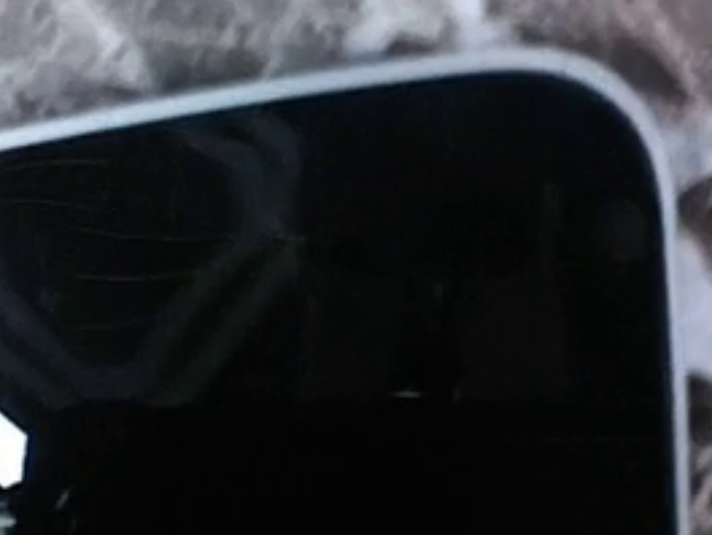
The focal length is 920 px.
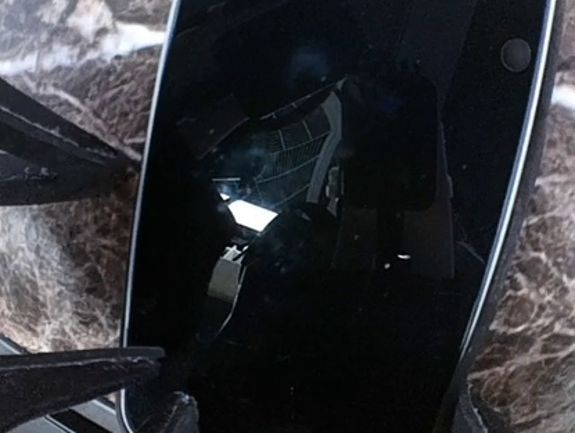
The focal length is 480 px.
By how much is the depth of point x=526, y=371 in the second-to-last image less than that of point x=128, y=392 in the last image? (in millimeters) 31 millimeters.
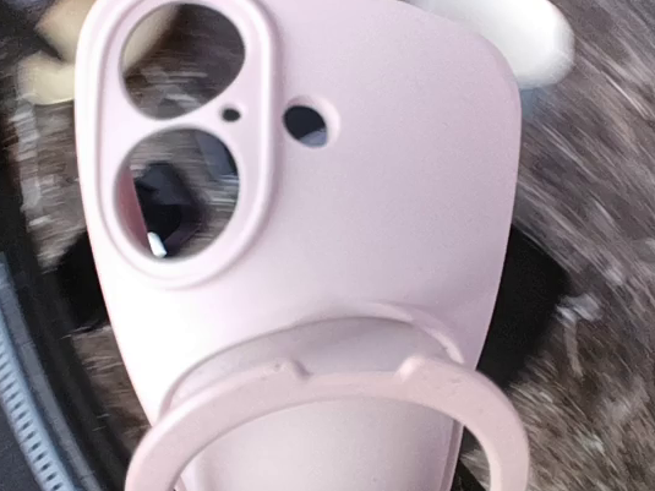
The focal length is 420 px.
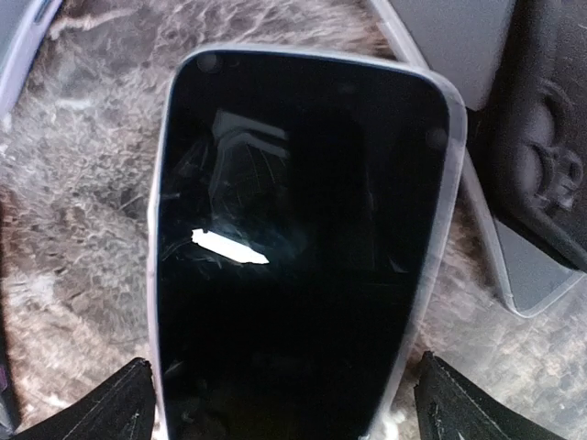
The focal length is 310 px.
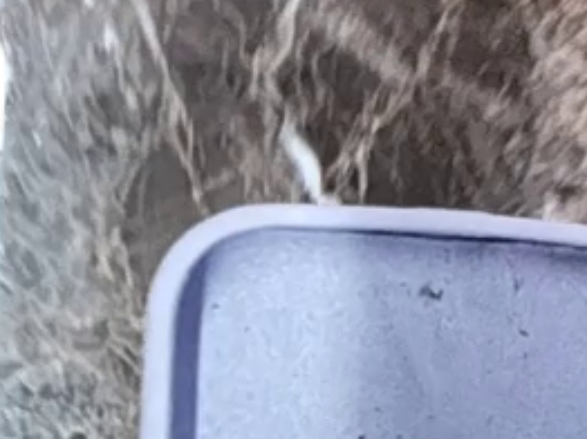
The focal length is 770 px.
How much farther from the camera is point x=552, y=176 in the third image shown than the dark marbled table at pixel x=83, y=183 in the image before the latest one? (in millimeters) 179 millimeters.
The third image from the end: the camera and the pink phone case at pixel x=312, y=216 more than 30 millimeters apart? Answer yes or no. Yes.
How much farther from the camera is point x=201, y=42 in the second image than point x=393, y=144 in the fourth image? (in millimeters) 22 millimeters.
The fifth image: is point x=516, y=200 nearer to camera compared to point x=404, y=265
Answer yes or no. No.
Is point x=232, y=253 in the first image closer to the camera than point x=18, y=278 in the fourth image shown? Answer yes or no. Yes.
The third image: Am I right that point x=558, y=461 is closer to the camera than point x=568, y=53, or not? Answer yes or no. Yes.
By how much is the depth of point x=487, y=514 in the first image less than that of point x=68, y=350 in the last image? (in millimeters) 67 millimeters.
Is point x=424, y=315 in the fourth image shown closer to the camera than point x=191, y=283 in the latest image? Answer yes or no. Yes.
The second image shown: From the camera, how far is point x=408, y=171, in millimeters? 87 millimeters.
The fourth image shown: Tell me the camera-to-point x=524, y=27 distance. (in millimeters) 66 millimeters.
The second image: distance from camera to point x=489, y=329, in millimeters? 97 millimeters.
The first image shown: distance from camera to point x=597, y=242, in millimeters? 75 millimeters.
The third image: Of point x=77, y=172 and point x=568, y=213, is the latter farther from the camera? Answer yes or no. No.
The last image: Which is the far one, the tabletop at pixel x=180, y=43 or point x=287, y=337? The tabletop at pixel x=180, y=43.
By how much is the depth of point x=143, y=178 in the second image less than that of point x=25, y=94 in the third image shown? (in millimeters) 290 millimeters.
